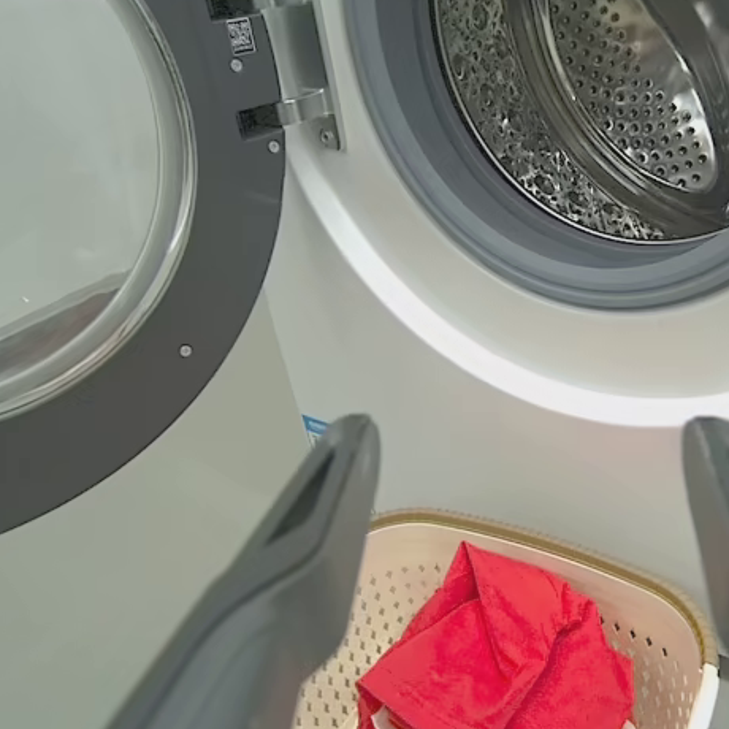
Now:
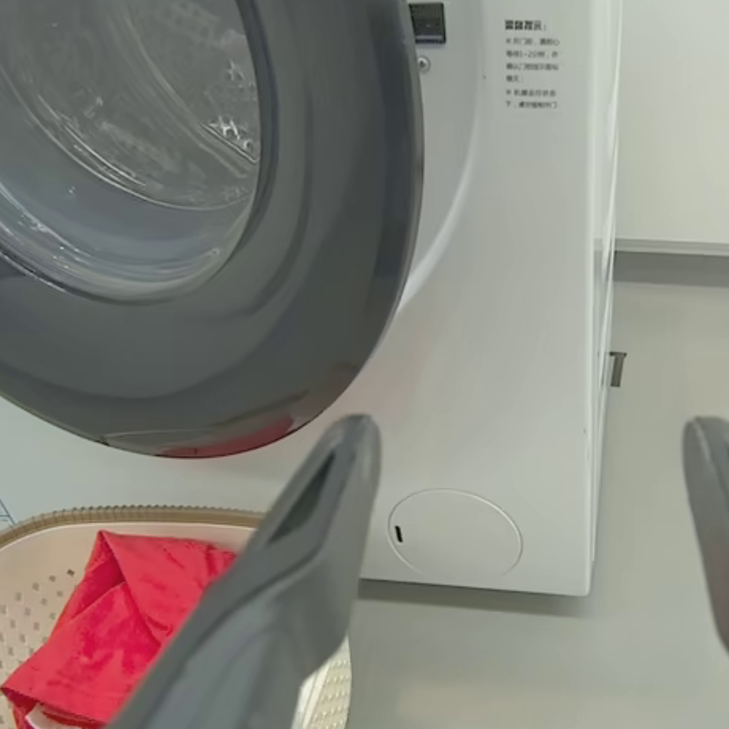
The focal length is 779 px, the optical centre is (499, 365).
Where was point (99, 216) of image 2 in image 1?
[514, 224]
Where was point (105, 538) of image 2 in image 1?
[466, 548]
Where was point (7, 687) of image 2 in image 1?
[360, 683]
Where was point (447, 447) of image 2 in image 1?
out of view
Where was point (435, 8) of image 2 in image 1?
out of view
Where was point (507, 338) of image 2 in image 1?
out of view
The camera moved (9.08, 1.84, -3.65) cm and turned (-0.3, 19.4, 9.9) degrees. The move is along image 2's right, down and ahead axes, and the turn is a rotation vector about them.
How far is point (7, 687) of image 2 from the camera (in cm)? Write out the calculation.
Match in image 1: (360, 683)
Lens distortion: too large to triangulate
Depth ≈ 42.5 cm
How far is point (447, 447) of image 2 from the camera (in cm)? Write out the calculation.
Match in image 1: out of view, so can't triangulate
Depth ≈ 52.0 cm
